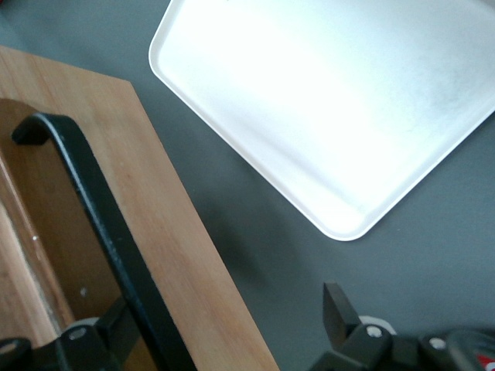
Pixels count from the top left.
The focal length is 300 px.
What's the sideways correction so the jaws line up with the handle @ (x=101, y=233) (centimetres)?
left 5.1 cm
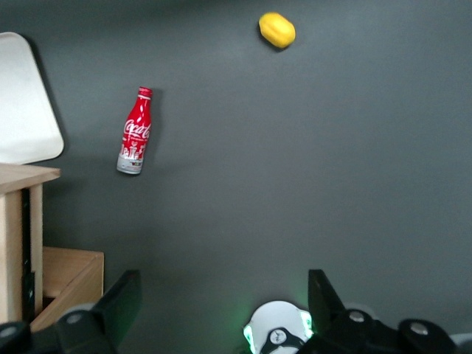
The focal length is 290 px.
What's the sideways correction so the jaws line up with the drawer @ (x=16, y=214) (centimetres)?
left 32.9 cm
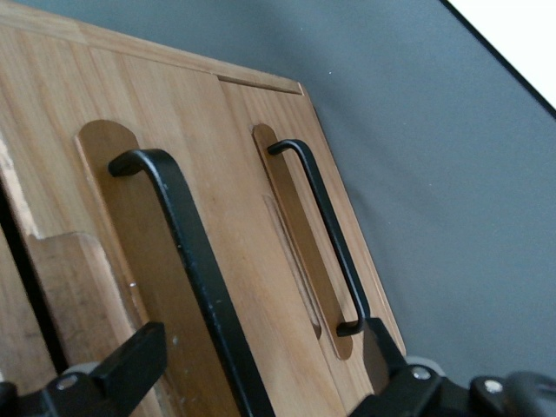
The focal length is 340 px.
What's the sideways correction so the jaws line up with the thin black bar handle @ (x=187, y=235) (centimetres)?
left 2.9 cm
